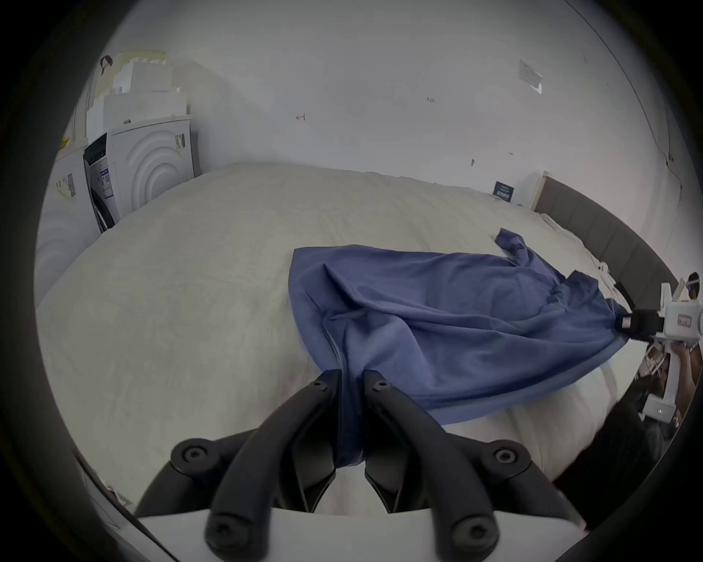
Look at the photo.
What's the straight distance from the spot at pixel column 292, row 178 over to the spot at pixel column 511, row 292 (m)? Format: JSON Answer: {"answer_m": 0.713}
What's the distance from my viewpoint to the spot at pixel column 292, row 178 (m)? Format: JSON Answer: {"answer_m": 0.655}
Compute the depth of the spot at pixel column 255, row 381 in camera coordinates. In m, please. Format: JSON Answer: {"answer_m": 0.153}
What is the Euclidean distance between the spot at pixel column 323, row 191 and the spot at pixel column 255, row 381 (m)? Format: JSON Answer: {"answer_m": 0.512}
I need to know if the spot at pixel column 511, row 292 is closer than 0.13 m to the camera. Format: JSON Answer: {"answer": false}
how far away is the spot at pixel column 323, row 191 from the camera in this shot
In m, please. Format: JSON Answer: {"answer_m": 0.540}
